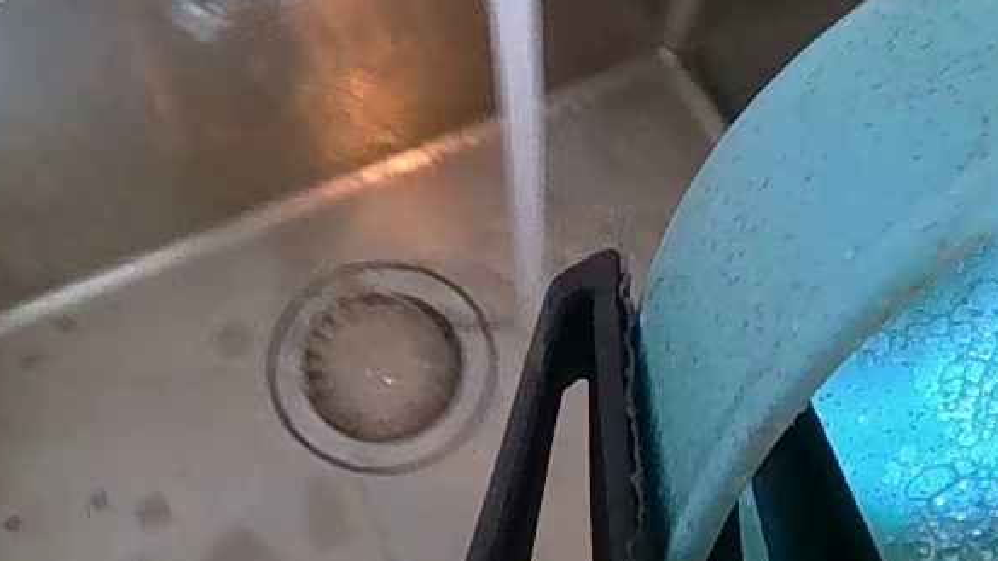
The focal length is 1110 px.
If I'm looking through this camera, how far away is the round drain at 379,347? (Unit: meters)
0.585 m.
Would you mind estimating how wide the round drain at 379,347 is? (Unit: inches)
4.6 in.
